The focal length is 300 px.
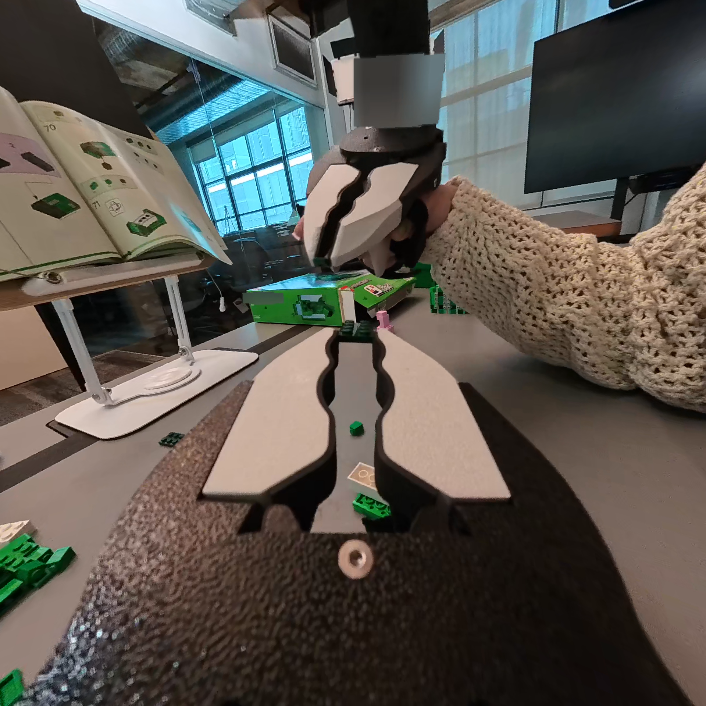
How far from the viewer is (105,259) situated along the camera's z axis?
31.9 centimetres

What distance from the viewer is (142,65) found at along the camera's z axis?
374.1 centimetres

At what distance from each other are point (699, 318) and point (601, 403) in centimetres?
8.8

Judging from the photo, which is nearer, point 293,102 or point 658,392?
point 658,392

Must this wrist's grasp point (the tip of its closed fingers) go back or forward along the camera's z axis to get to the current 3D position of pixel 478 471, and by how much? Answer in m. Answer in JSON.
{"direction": "back", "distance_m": 0.076}

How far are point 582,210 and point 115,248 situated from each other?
436.2cm

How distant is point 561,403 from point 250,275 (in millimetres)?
3796

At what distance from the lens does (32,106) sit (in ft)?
1.015

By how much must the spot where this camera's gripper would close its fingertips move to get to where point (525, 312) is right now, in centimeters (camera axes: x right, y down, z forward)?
(15.3, -2.7, 11.9)

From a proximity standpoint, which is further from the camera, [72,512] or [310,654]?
[72,512]

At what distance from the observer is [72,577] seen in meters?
0.177

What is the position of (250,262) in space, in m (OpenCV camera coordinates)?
(-1.268, -1.119, 3.655)

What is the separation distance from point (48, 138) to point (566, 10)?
4.659 m

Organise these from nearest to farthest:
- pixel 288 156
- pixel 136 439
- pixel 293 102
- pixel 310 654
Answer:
pixel 310 654
pixel 136 439
pixel 293 102
pixel 288 156

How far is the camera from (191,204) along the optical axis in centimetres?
46.4

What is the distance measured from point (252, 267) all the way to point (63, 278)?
3.643 metres

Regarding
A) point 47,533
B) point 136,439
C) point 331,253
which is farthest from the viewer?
point 136,439

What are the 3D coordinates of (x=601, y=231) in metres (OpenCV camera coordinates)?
(0.629, -0.308, 0.751)

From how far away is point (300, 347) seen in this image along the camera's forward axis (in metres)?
0.112

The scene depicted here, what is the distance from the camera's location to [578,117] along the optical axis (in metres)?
2.131

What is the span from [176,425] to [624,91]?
317.9cm

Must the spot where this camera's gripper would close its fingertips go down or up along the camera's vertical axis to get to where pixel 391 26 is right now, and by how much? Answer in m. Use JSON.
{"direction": "up", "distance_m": 0.185}

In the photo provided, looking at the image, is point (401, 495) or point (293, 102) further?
point (293, 102)

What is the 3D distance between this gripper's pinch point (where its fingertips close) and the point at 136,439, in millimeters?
296

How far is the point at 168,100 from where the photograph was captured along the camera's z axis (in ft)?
13.539

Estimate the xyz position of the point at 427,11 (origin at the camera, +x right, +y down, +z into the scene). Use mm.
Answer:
(44, -201, 175)

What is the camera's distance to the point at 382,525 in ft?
0.587
